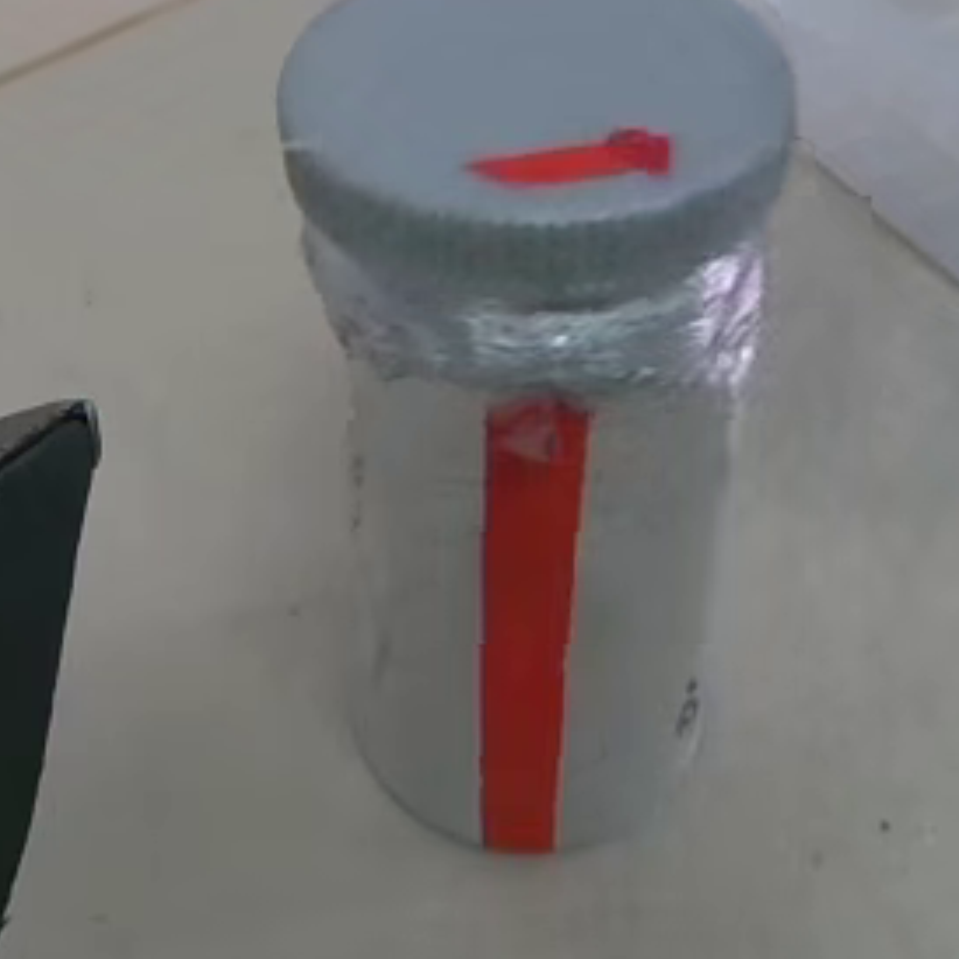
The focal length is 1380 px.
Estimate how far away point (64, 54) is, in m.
0.35
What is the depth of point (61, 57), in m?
0.35
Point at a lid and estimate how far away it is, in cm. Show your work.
Location: (537, 106)
Opposite edges: (281, 107), (791, 137)
Apparent span = √((791 − 281)² + (137 − 107)²) = 511 px
Physical span ≈ 5.1 cm
Distance from the camera = focal length × physical span ÷ apparent span = 1380 × 5.1 ÷ 511 = 13.8 cm
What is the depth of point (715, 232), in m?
0.14
